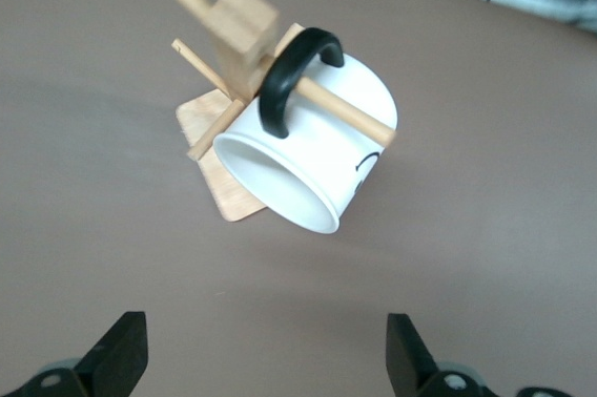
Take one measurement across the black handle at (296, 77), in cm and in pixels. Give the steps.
Actual size: about 6.0 cm
Edges: (261, 122), (332, 33)
Apparent size = sqrt((332 - 261)^2 + (122 - 33)^2) = 114 px
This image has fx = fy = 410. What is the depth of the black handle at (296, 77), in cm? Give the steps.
Depth = focal length * actual size / apparent size = 410 * 6.0 / 114 = 21.6 cm
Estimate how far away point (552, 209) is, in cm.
53.7
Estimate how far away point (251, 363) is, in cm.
50.2
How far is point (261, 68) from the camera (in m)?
0.222
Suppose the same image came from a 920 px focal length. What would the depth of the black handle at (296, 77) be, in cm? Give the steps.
Depth = focal length * actual size / apparent size = 920 * 6.0 / 114 = 48.4 cm
